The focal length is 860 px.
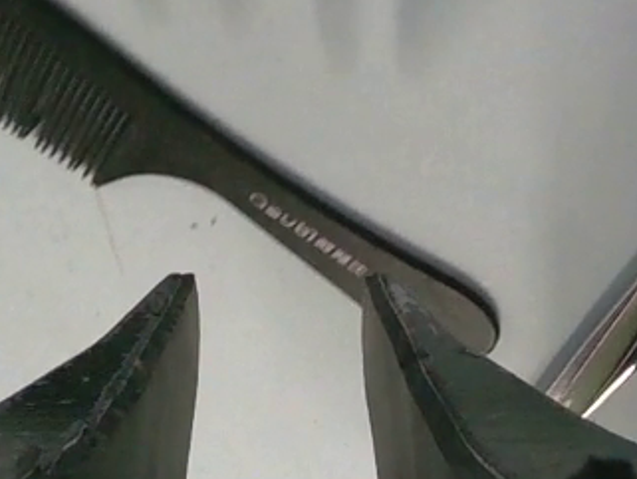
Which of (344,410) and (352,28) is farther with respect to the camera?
(344,410)

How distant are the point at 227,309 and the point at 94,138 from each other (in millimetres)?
54

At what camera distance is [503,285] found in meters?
0.186

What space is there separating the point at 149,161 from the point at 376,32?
2.30 inches

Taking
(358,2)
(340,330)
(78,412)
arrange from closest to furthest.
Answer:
1. (78,412)
2. (358,2)
3. (340,330)

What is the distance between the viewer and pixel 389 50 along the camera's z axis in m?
0.156

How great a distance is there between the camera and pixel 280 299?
203 millimetres

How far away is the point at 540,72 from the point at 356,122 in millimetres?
36

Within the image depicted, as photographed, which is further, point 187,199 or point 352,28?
point 187,199

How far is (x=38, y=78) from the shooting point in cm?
17.4

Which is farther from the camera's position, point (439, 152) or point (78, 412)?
point (439, 152)

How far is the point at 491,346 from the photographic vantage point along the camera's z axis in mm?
196

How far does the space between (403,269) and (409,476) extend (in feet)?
0.321

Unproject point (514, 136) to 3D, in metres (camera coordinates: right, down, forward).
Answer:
(0.037, -0.020, 0.162)

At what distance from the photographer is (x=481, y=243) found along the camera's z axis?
0.180 m

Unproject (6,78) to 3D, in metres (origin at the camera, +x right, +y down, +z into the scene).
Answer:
(-0.066, -0.034, 0.176)

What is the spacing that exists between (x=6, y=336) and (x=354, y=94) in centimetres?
12.8

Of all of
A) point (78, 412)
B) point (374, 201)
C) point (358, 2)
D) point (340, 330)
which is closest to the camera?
point (78, 412)

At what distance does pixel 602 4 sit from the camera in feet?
0.471

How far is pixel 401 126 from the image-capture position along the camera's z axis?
16.6 cm

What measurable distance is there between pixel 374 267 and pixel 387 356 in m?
0.080

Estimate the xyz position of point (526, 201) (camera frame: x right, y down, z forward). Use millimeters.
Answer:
(41, -8, 172)

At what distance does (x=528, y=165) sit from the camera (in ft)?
0.545
